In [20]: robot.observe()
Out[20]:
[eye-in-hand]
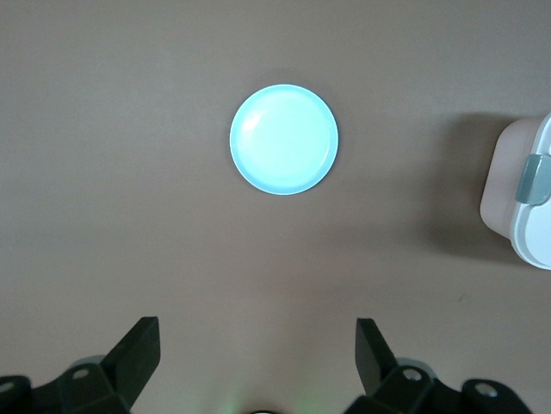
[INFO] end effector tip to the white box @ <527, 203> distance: 44 cm
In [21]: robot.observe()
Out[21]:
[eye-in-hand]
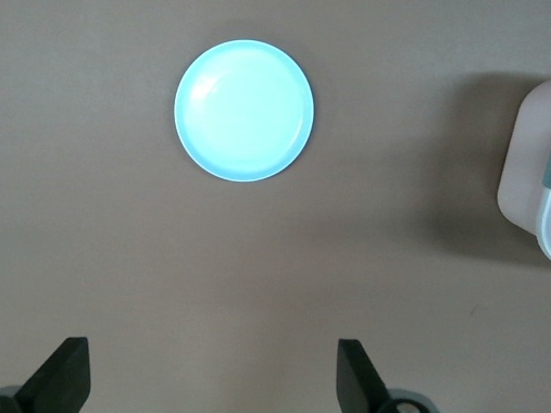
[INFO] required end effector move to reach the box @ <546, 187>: 33 cm to the right, 5 cm up, 28 cm forward
